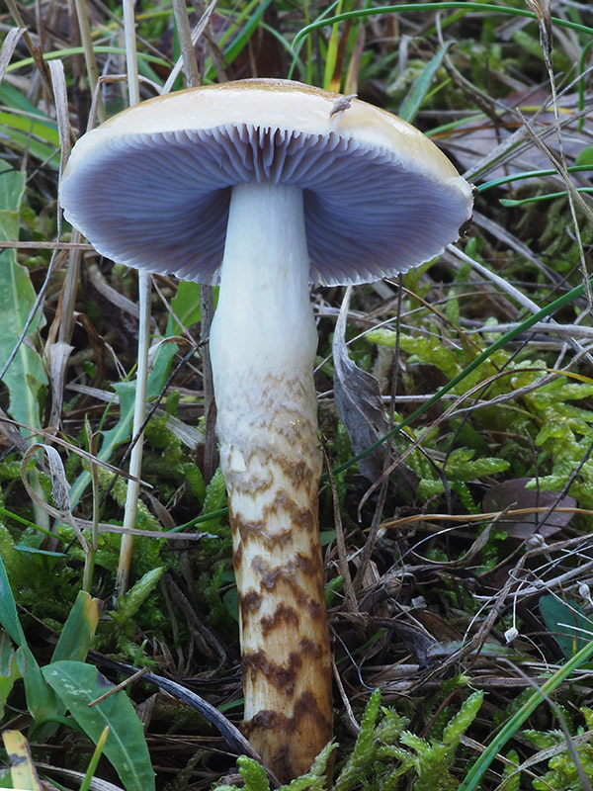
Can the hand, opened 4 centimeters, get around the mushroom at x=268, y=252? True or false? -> False
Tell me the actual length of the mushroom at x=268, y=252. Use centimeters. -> My estimate is 12.0 centimeters.
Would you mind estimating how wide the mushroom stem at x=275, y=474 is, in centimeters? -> 1.6 centimeters wide.
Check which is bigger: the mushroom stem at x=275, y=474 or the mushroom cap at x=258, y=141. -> Going with the mushroom stem.
